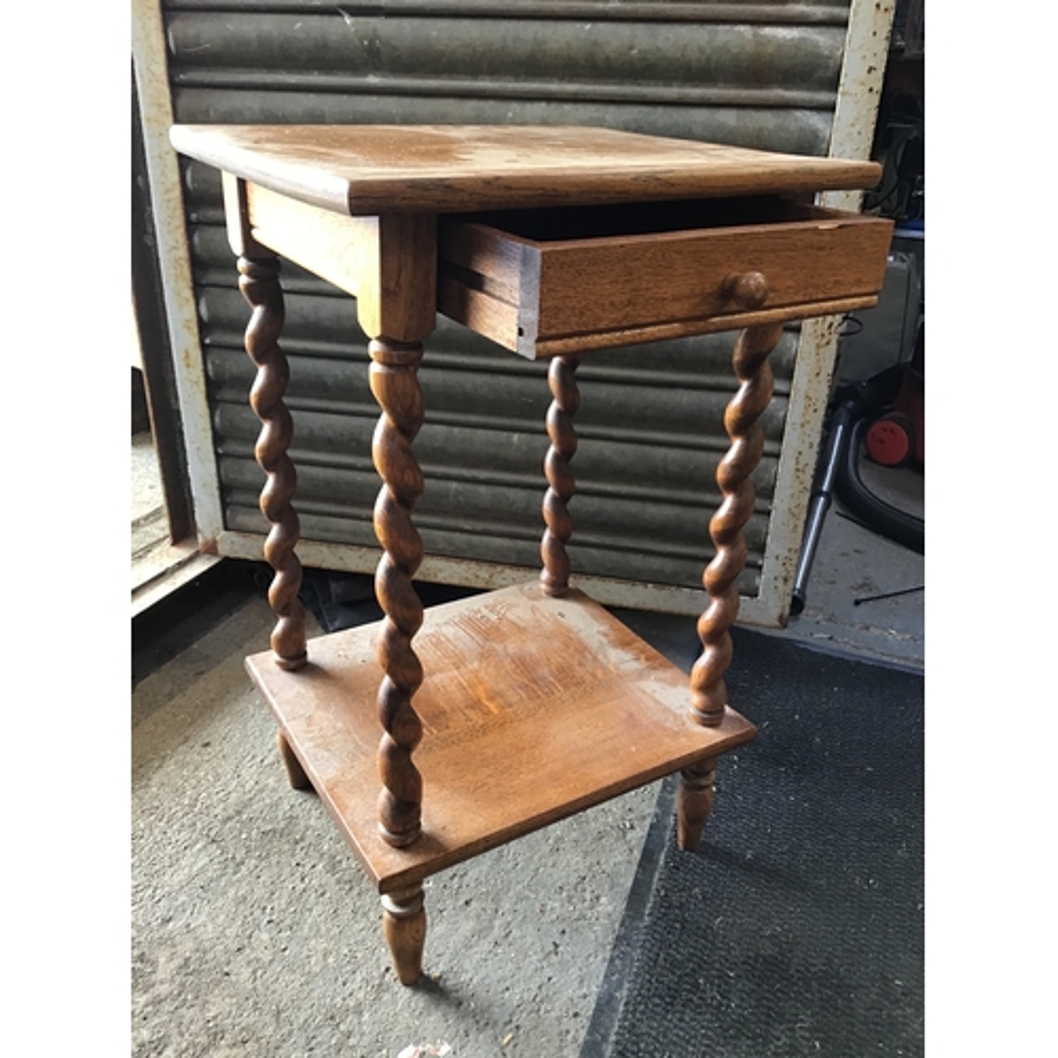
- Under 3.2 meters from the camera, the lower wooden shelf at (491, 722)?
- Yes
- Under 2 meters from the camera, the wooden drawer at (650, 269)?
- Yes
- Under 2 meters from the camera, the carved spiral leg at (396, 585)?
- Yes
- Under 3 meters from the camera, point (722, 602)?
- Yes
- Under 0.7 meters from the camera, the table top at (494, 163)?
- No
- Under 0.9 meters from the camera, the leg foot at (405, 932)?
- No
